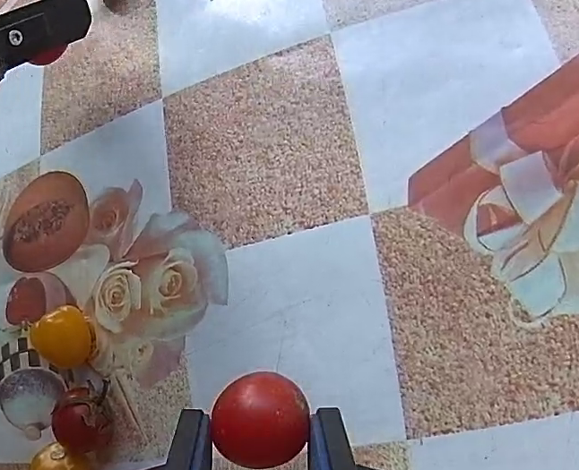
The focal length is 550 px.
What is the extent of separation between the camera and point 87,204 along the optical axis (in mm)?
201

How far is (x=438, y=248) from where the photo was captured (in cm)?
14.6

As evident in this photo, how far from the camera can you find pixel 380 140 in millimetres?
159

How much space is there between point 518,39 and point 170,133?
0.121 m

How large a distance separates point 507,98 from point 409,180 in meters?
0.038

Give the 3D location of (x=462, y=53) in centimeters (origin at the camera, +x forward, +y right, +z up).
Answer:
(15.5, 5.2, 5.5)

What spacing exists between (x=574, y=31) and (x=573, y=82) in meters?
0.018

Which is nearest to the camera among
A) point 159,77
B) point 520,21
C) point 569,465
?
point 569,465

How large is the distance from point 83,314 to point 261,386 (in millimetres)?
93

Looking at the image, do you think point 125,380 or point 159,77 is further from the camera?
point 159,77

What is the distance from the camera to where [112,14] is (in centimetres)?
21.9

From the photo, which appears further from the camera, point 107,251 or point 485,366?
point 107,251

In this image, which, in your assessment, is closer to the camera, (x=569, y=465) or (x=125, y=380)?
(x=569, y=465)

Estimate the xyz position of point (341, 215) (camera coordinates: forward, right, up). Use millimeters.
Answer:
(159, 15, 6)

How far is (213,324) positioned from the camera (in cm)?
16.9

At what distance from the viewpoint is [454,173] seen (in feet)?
0.486

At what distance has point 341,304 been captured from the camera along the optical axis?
0.505 ft

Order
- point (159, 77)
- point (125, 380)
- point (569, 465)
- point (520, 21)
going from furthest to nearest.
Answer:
point (159, 77), point (125, 380), point (520, 21), point (569, 465)

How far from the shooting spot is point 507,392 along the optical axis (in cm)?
13.1

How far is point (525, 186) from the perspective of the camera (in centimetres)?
14.0

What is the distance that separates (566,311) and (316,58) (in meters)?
0.108

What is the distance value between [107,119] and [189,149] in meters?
0.045

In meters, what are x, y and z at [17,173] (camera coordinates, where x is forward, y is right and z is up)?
(0.223, -0.120, 0.030)
